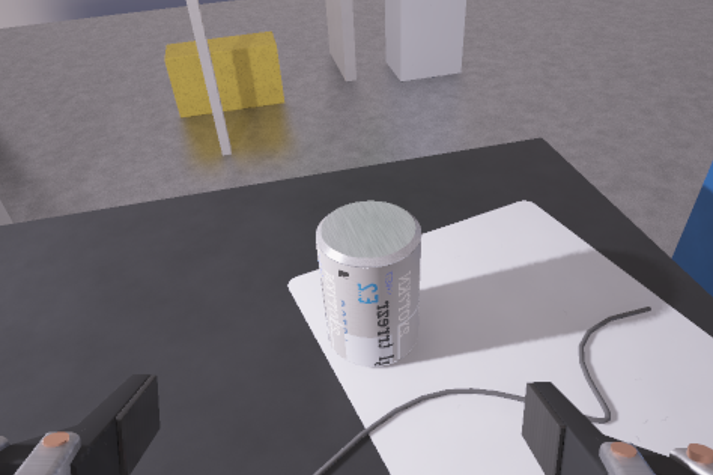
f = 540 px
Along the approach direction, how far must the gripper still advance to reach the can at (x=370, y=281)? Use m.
About 0.217 metres.
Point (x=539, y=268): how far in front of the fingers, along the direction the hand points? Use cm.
About 35.2 centimetres.
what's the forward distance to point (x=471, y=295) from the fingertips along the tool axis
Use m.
About 0.326 metres.
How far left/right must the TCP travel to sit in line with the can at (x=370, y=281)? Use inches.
Right 0.7 inches.
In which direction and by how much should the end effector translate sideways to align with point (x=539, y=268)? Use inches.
Right 7.0 inches.
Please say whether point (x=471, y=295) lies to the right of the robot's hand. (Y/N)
Y.
